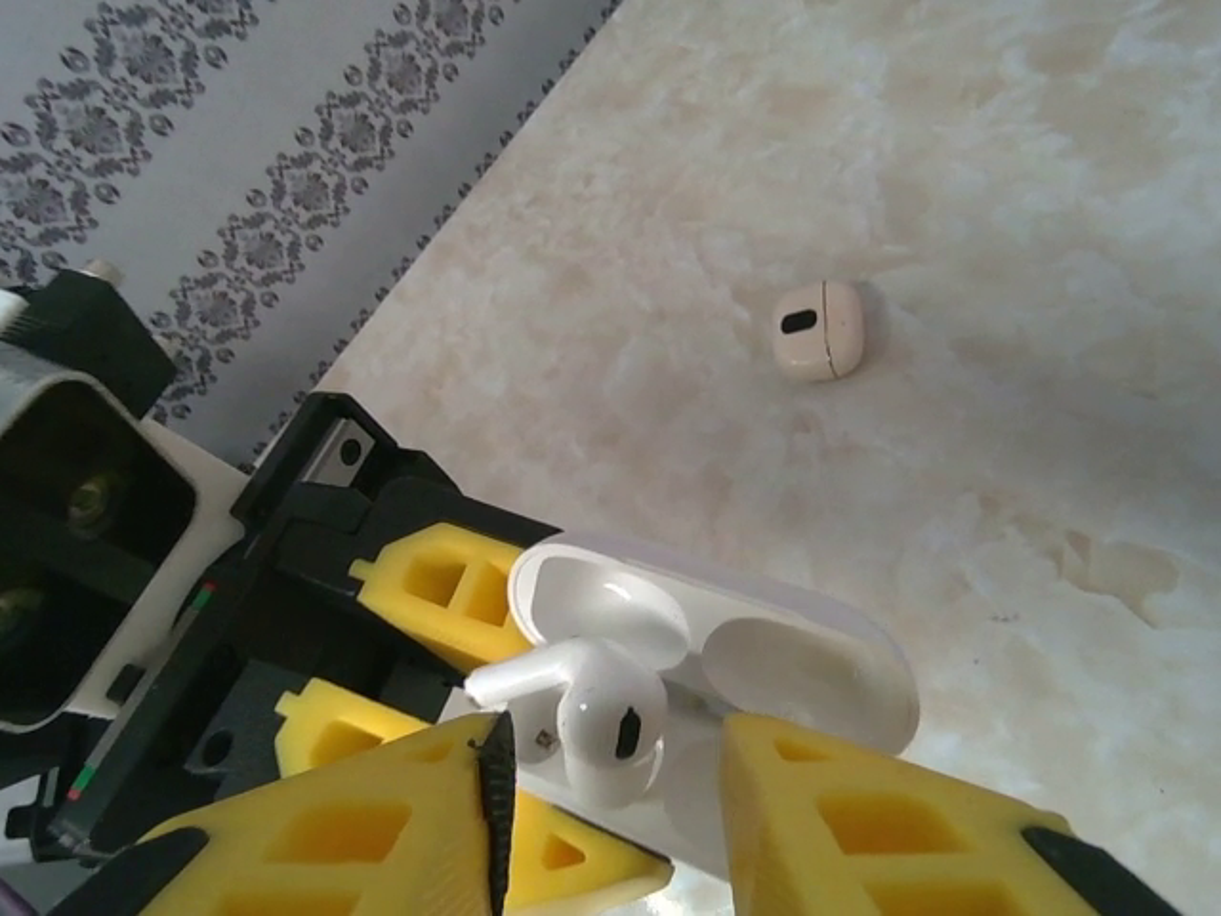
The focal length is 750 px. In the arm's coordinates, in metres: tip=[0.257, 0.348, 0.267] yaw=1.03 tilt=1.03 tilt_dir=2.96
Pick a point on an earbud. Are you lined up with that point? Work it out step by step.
Earbud: pixel (624, 718)
Spot straight below the gripper: (634, 753)
Offset right in the image ≈ 0.000 m
Offset up in the image ≈ 0.004 m
Image right, in the arm's axes = (cos(yaw), sin(yaw)) = (cos(1.03), sin(1.03)) = (0.515, 0.857)
Image up, in the arm's axes = (-sin(yaw), cos(yaw)) = (-0.857, 0.515)
Move = offset right · image right + offset up · image up = 0.000 · (0.515, 0.857) + 0.004 · (-0.857, 0.515) = (-0.003, 0.002) m
Goal = tip + move = (0.257, 0.348) + (-0.003, 0.002) = (0.254, 0.350) m
Distance to move = √((-0.003)² + 0.002²) = 0.004 m
Lined up (within 0.02 m)? 0.004 < 0.02, so yes
